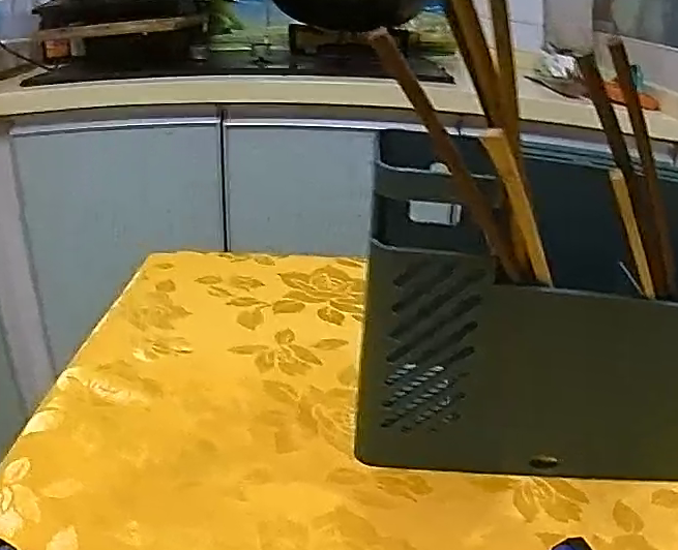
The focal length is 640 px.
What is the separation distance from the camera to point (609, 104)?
0.228 meters

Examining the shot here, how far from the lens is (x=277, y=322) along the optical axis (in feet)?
1.552

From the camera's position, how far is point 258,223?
103.4 cm

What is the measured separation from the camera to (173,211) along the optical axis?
1024mm

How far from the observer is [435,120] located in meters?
0.233

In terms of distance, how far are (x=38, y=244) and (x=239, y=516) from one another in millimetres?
912

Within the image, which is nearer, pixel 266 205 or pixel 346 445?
pixel 346 445

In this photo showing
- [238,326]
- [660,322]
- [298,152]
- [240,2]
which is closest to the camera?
[660,322]

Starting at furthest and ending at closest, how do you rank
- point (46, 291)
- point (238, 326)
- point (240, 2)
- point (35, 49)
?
1. point (240, 2)
2. point (35, 49)
3. point (46, 291)
4. point (238, 326)

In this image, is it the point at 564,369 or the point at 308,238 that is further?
the point at 308,238

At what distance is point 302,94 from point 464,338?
73.0cm

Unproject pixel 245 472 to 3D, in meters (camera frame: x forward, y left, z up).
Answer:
(0.322, 0.049, -0.104)

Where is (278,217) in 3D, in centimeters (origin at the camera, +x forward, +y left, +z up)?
(103.1, 9.6, 9.4)

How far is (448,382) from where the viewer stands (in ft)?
1.008

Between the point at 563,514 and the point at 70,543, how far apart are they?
251 mm

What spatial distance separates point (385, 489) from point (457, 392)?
0.063 metres

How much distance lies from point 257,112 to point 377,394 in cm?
73.7

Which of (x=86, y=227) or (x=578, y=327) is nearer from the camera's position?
(x=578, y=327)

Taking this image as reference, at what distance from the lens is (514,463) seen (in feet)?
1.073

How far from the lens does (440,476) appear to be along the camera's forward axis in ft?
1.078

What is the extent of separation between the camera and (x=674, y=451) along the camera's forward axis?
317 mm

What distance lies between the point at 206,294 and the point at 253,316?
5.4 cm

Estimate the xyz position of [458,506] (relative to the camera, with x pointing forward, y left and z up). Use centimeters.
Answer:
(30.8, -6.3, -11.6)
